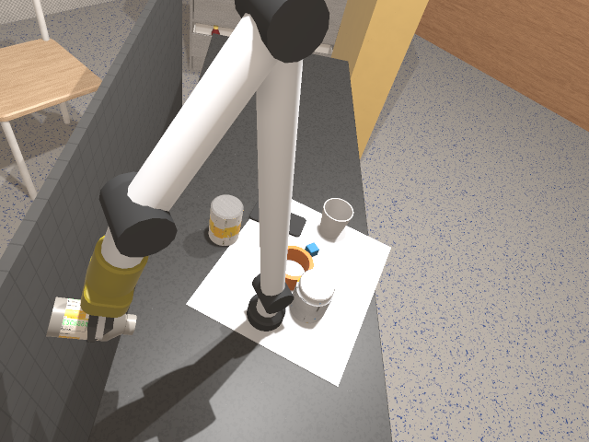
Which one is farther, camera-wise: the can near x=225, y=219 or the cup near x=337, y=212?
cup
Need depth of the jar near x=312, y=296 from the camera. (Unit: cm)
85.6
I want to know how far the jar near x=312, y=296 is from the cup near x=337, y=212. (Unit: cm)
30.8
